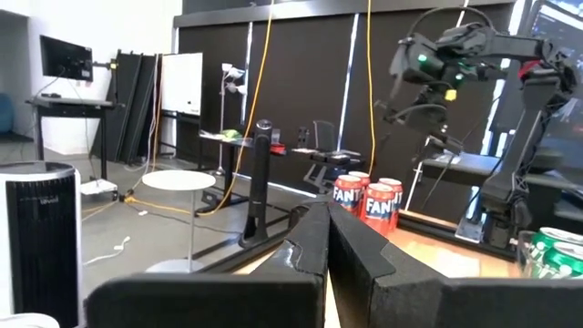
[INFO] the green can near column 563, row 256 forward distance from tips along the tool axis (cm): 22.4
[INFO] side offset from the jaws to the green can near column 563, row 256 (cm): right: 34.2
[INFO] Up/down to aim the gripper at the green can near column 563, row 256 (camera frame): down
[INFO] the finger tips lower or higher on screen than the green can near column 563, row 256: higher
